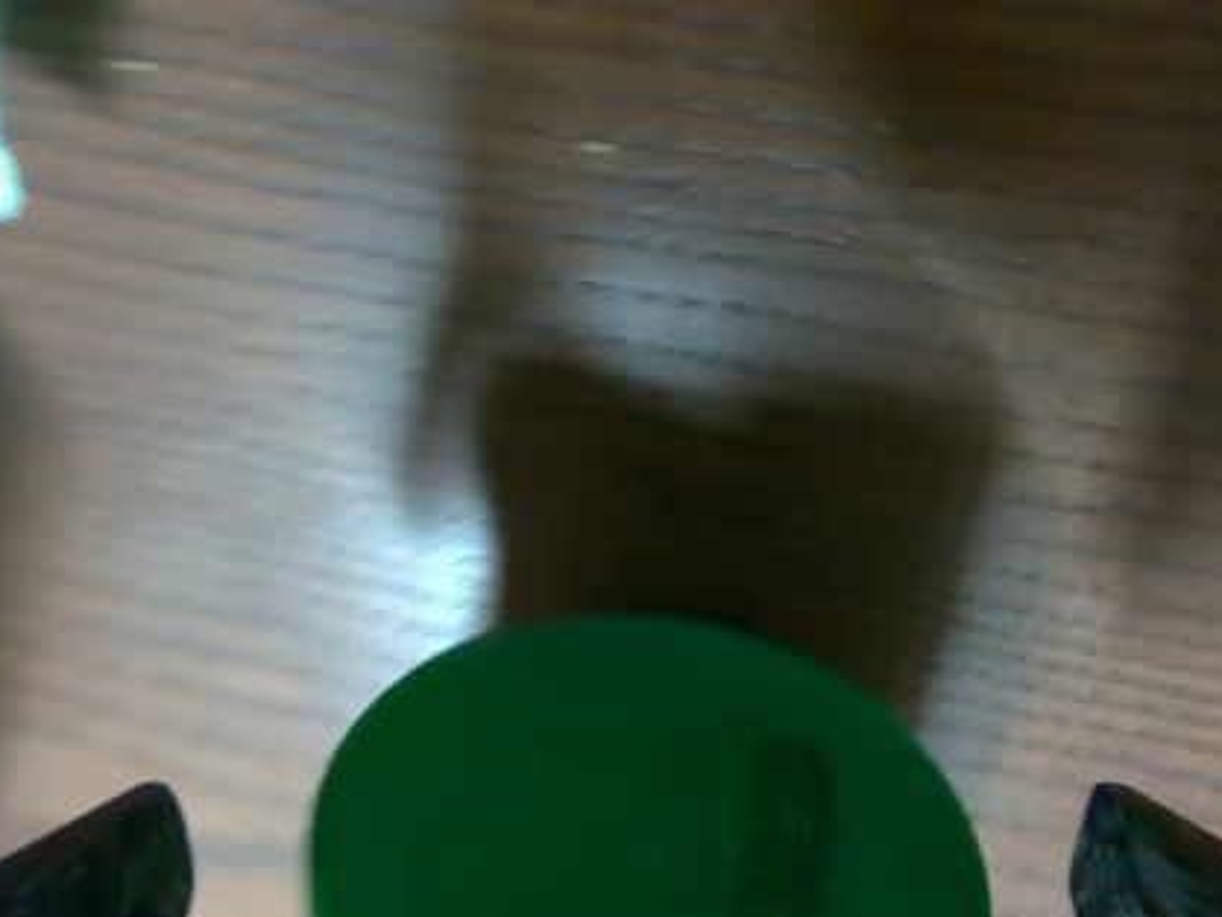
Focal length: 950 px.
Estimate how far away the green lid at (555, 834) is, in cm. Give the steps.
Physical size ≈ 6.5 cm
Endpoints: (315, 834), (971, 834)
Size in pixels = 971 − 315 = 656 px
Depth = focal length × physical size / size in pixels = 950 × 6.5 / 656 = 9.4 cm
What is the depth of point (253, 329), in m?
0.114
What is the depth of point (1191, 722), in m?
0.118
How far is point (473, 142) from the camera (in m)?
0.099
